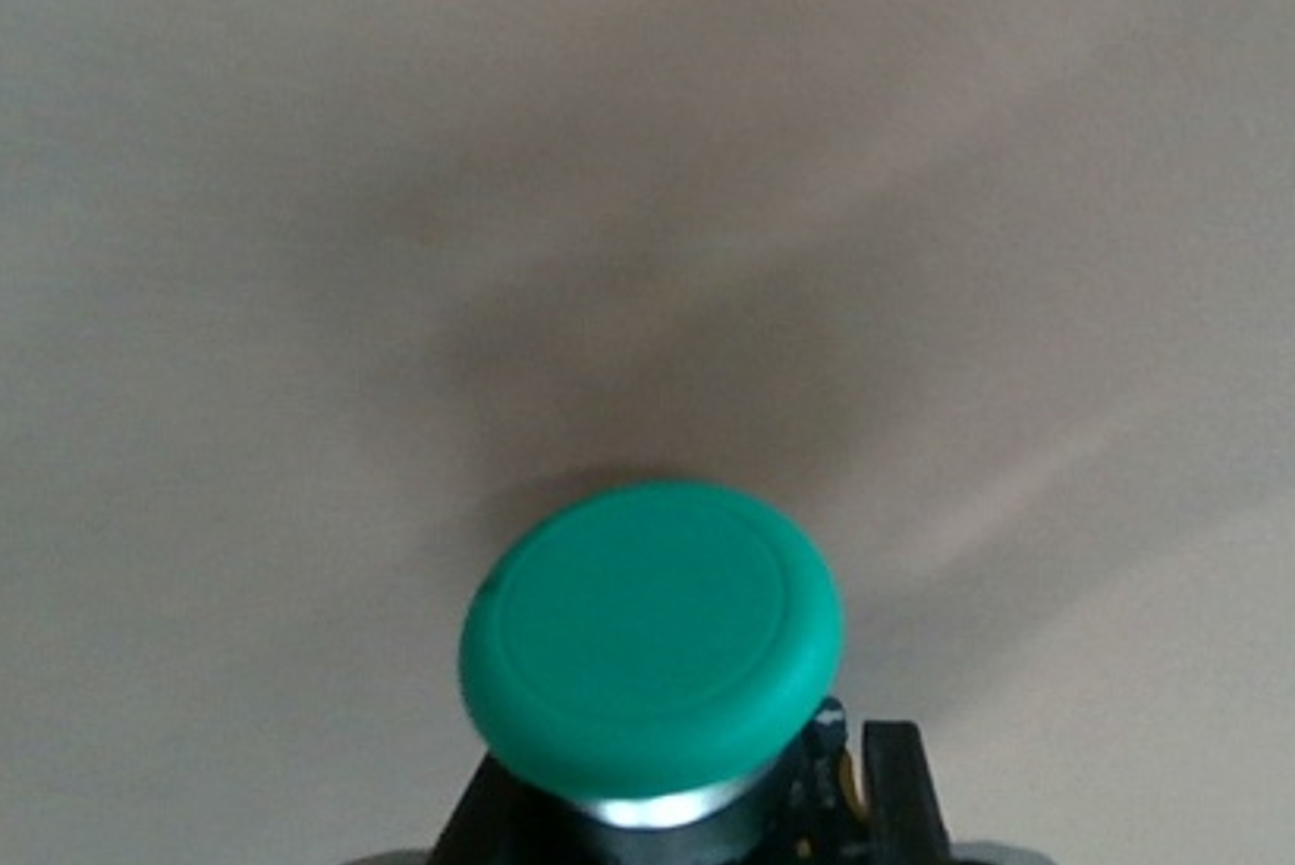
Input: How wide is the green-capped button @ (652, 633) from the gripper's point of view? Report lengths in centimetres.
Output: 3.6 centimetres.
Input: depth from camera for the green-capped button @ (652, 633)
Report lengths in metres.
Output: 0.125 metres.
